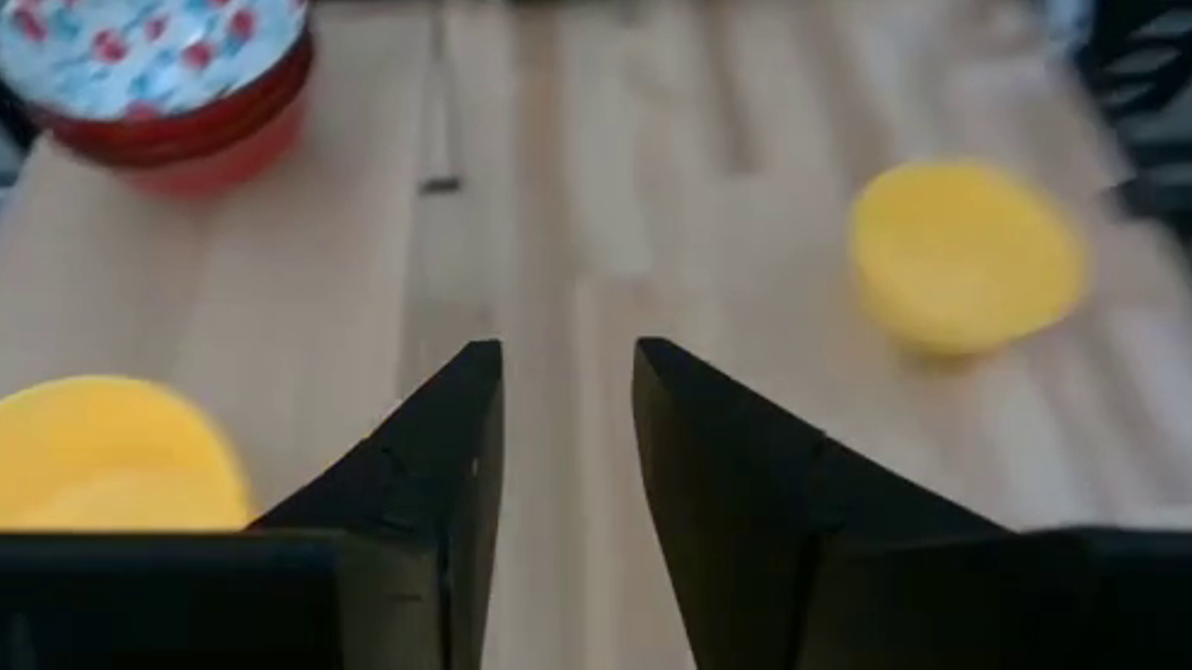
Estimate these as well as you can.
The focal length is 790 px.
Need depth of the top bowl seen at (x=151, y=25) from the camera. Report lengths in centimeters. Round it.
About 35 centimeters
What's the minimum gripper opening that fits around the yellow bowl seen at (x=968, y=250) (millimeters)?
About 122 millimeters
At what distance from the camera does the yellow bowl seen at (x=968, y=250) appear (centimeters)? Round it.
About 48 centimeters
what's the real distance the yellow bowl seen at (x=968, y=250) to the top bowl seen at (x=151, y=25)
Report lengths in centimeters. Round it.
About 47 centimeters
